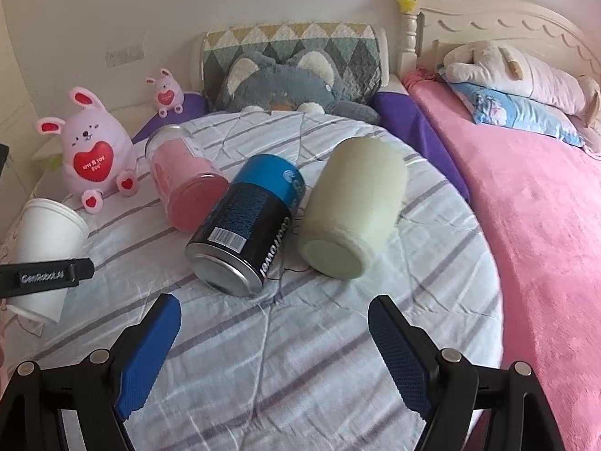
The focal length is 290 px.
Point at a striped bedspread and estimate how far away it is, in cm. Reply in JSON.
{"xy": [274, 402], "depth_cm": 15.9}
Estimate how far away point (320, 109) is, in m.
0.83
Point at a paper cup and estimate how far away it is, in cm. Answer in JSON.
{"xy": [51, 231], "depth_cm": 18.1}
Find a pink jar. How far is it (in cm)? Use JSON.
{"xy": [190, 186], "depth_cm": 24.4}
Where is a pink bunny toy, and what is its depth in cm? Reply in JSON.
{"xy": [100, 158], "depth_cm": 30.9}
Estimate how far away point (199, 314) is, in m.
0.21
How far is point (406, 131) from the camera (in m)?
0.66
